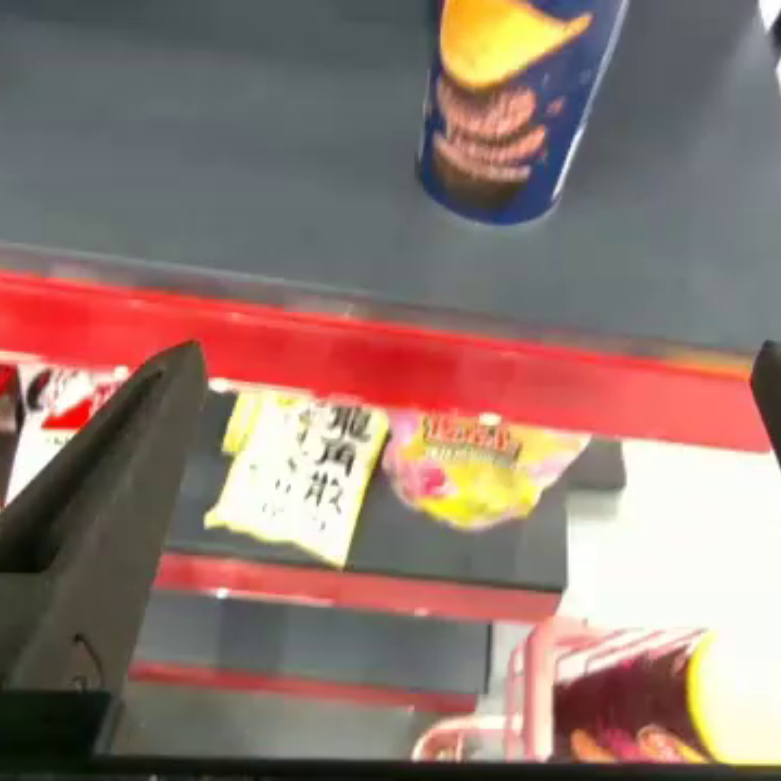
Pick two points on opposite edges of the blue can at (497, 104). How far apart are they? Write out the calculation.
Actual span ≈ 5.7 cm
Edges: (431, 96), (586, 116)
Span in the image = √((586 − 431)² + (116 − 96)²) = 156 px
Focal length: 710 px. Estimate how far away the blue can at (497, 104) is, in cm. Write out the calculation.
Depth = focal length × actual span / span in the image = 710 × 5.7 / 156 = 25.9 cm
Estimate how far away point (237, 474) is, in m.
0.642
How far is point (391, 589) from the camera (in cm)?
64.6
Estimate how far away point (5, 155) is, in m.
0.287
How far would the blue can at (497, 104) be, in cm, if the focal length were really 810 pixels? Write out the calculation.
Depth = focal length × actual span / span in the image = 810 × 5.7 / 156 = 29.6 cm
